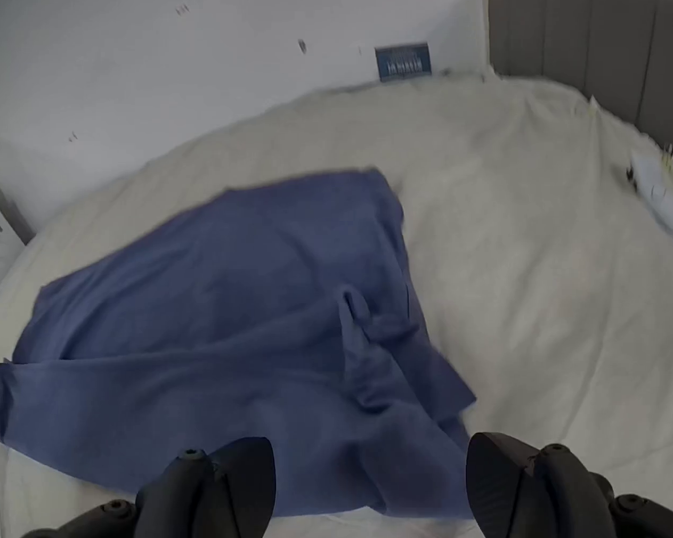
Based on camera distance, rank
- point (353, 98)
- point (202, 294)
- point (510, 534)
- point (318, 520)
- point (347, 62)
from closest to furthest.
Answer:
point (510, 534) → point (318, 520) → point (202, 294) → point (353, 98) → point (347, 62)

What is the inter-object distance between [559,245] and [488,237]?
6.5cm

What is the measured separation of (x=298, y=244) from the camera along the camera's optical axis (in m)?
0.276

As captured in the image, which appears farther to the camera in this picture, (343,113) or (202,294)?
(343,113)

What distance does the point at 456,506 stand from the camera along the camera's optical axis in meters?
0.118

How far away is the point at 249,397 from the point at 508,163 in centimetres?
36.1

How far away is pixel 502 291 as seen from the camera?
0.205 metres

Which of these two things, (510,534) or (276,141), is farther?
(276,141)

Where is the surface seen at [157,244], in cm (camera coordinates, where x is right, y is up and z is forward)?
(-24.2, 3.9, 36.8)

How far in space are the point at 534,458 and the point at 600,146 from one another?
45.2cm

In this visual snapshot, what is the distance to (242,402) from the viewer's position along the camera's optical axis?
0.626ft

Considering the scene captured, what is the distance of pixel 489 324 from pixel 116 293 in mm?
415

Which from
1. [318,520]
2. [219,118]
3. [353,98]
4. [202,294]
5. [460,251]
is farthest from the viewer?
[219,118]

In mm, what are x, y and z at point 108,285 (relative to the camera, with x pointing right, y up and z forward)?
(-315, -12, 346)

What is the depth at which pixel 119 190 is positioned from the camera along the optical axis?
2.535 feet

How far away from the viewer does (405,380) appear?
0.169 metres

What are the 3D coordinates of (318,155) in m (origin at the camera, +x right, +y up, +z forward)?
(-0.030, 0.172, 0.442)

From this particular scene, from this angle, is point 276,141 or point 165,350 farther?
point 276,141

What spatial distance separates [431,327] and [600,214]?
0.223 metres

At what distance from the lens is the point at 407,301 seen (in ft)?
0.692

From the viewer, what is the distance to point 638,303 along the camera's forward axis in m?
0.157

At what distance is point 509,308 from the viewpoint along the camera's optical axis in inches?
7.63

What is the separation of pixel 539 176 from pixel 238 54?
3.187ft
